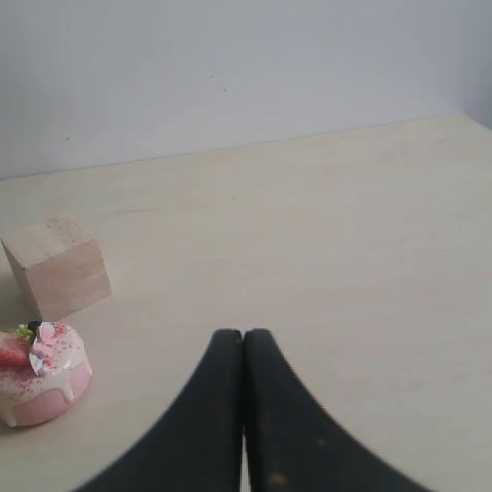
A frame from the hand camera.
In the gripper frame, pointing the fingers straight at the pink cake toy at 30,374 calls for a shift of 5.0 in to the left and 4.7 in down.
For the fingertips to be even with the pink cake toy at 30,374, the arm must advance 6.3 in.
